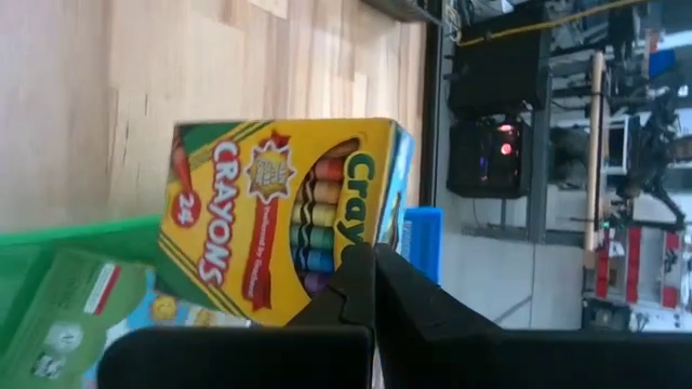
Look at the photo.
For this image, is point (x=345, y=241) less than 50 mm away from the camera?
A) Yes B) No
Answer: B
Camera distance of the green-white box located at (x=65, y=323)?
A) 105 mm B) 62 mm C) 180 mm
Answer: C
Tell me the distance from the camera to point (x=477, y=21).
A) 2502 mm B) 1148 mm
Answer: A
Give the depth of point (x=314, y=317) relative to the camera.
A) 112 mm B) 19 mm C) 61 mm D) 34 mm
Answer: C
Find which of point (x=277, y=298) and point (x=667, y=148) lies farther from the camera.
A) point (x=277, y=298) B) point (x=667, y=148)
Answer: B
How far is it from the green-white box located at (x=65, y=323) over to point (x=667, y=148)?
A) 2916 mm B) 5144 mm
Answer: A
